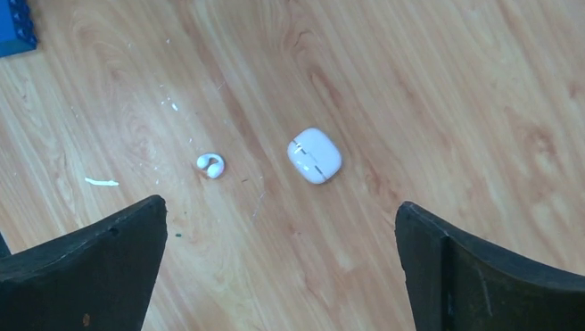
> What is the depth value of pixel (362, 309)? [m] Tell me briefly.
The range from the camera to pixel (362, 309) is 0.405 metres.
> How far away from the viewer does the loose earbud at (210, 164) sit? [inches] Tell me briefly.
The loose earbud at (210, 164) sits 15.7 inches from the camera.
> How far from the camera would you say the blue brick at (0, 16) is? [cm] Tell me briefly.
The distance from the camera to the blue brick at (0, 16) is 36.2 centimetres.
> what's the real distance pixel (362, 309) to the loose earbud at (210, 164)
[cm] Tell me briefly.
Taking depth into account, pixel (362, 309) and the loose earbud at (210, 164) are 22.1 centimetres apart.
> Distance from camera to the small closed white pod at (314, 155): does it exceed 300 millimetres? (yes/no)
yes
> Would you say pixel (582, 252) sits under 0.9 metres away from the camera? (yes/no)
yes
